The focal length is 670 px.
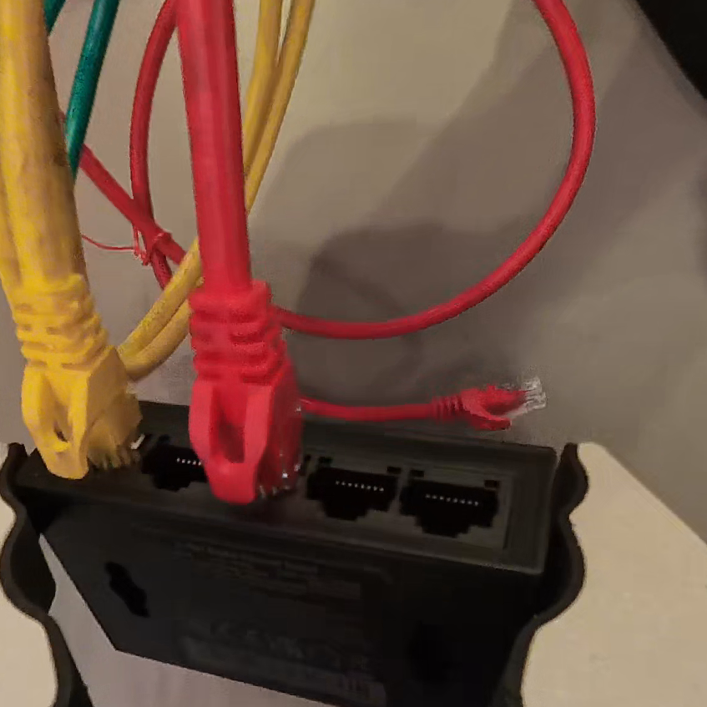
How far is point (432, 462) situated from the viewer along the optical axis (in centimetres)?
10.2

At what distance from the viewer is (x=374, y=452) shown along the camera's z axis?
0.105m

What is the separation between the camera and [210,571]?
10.3 cm

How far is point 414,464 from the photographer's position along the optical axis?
0.102 metres

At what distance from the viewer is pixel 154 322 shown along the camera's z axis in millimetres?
144

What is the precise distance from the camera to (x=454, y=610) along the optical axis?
0.095 metres
